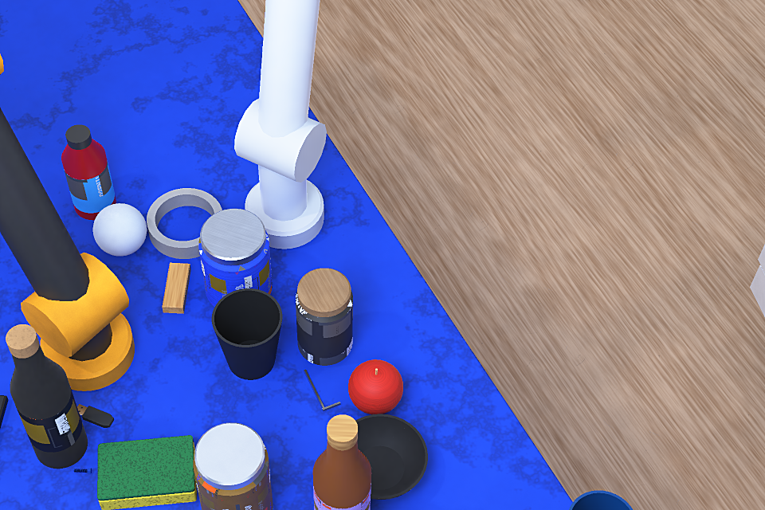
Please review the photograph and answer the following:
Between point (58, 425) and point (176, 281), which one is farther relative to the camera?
point (176, 281)

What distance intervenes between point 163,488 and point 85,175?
420mm

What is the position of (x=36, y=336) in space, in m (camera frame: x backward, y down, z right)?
(-1.280, 0.082, -0.348)

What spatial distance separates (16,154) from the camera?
4.287ft

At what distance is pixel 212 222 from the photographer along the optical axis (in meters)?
1.513

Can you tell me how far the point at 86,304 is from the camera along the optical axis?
1416mm

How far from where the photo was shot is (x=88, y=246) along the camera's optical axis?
5.355ft

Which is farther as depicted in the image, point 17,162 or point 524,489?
point 524,489

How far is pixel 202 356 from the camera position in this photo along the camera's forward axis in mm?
1540

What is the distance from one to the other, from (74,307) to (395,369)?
0.370 m

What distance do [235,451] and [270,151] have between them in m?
0.377

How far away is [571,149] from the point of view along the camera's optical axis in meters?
2.641

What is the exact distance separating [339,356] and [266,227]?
0.204 meters

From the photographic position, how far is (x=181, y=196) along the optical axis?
65.28 inches

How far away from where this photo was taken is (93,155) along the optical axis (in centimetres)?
157.9

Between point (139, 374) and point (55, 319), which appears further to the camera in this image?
point (139, 374)

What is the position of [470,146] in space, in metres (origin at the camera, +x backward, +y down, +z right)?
(-2.639, -0.225, 0.182)
